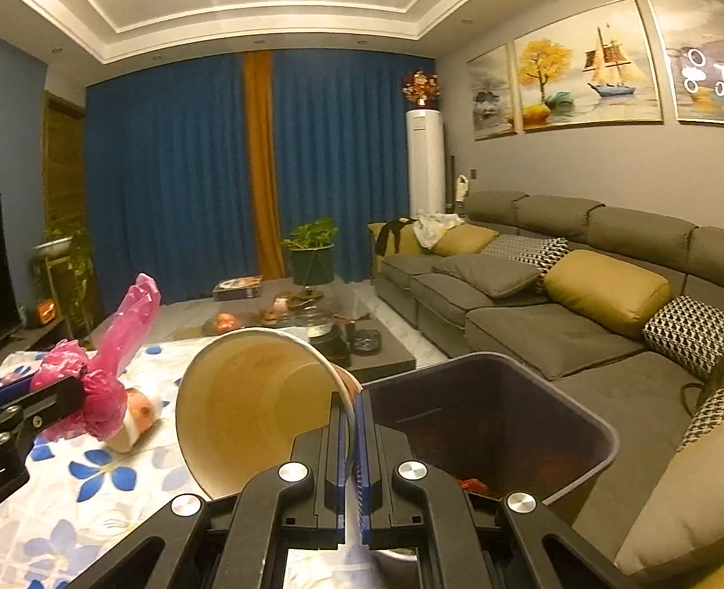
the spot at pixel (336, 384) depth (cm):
11
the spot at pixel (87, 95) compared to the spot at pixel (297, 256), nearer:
spot at pixel (297, 256)
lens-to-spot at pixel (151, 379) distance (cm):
49
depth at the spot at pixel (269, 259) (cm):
330
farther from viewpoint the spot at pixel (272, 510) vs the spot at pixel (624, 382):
spot at pixel (624, 382)
